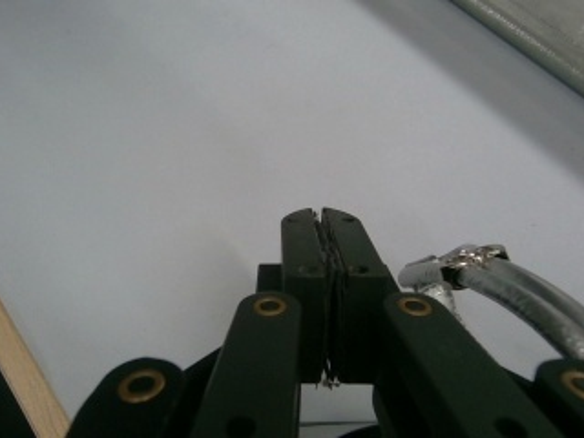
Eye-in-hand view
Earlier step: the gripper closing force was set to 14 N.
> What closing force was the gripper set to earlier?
The gripper closing force was set to 14 N.
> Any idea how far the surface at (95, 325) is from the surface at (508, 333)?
14.4 centimeters
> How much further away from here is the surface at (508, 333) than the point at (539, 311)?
8.0 centimeters
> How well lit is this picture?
The lighting is rather dim, and the pale surface looks greyish.
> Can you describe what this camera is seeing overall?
A black two-fingered gripper reaches in from the bottom of the view over a plain, pale surface. A shiny, silvery curved object sits to the right, with a greyish item in the top right corner. A strip of light wood-coloured material shows at the lower left.
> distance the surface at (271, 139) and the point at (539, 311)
12.6 centimeters
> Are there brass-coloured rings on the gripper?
Yes, there are brass-coloured rings on its black parts.
